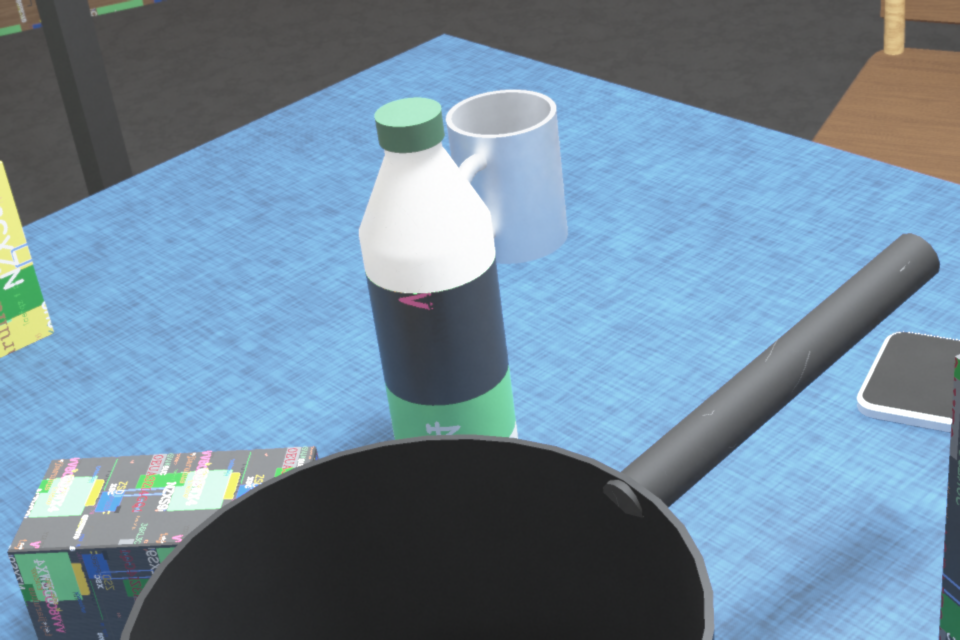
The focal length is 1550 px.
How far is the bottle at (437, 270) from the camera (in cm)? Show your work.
True size ≈ 6.1 cm
Edge pixels: (367, 280), (496, 263)
Size in the image = √((496 - 367)² + (280 - 263)²) = 130 px
Distance from the camera = focal length · true size / size in the image = 1550 · 6.1 / 130 = 72.7 cm
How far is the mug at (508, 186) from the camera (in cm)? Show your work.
True size ≈ 10.7 cm
Edge pixels: (498, 91), (517, 262)
Size in the image = √((517 - 498)² + (262 - 91)²) = 172 px
Distance from the camera = focal length · true size / size in the image = 1550 · 10.7 / 172 = 96.4 cm
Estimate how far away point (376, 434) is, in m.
0.81
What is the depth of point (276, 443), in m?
0.81
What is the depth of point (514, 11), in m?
3.79
